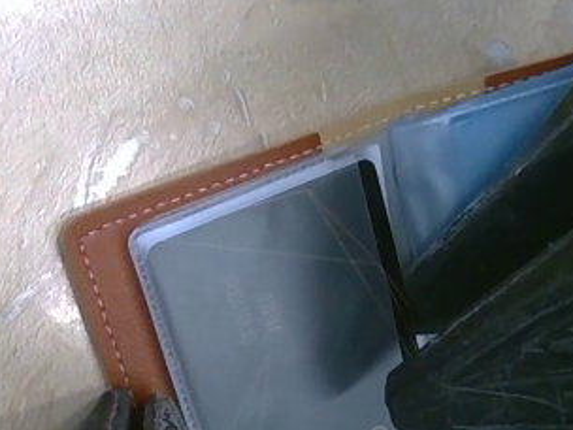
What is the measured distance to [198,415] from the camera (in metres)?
0.150

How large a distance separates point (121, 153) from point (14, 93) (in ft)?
0.075

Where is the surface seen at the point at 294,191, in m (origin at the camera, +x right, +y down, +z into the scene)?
(0.001, -0.005, 0.158)

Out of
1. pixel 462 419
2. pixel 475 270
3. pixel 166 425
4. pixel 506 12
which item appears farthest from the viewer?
pixel 506 12

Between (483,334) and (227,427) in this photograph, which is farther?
(227,427)

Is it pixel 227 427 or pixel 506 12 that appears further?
pixel 506 12

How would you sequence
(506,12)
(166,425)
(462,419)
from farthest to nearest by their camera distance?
(506,12) → (462,419) → (166,425)

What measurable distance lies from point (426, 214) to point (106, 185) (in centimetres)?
7.3

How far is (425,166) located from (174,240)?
0.059m

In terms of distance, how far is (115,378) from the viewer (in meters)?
0.142

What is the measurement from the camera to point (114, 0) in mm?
137

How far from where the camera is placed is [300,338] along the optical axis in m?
0.160

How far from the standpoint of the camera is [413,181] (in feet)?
0.556

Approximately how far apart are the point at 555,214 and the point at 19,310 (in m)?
0.106

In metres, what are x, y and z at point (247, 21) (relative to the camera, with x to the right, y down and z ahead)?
(-0.008, -0.038, 0.152)

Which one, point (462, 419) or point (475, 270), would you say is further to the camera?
point (475, 270)

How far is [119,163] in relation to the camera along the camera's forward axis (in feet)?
0.460

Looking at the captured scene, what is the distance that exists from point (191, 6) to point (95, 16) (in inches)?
0.77

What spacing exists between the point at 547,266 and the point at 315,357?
0.056 meters

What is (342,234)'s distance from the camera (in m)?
0.163

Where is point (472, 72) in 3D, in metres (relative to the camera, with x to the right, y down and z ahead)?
(0.042, -0.033, 0.183)

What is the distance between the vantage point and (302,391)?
161 mm

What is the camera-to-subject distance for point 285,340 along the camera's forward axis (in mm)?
158
